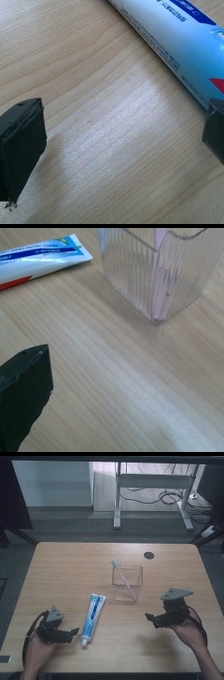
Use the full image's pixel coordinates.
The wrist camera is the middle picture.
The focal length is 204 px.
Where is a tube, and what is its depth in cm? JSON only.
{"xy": [2, 270], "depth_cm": 21.9}
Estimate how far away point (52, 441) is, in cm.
16.1
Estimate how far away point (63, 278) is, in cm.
25.2
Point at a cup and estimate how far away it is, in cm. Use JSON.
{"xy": [160, 270], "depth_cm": 16.0}
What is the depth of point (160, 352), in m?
0.203
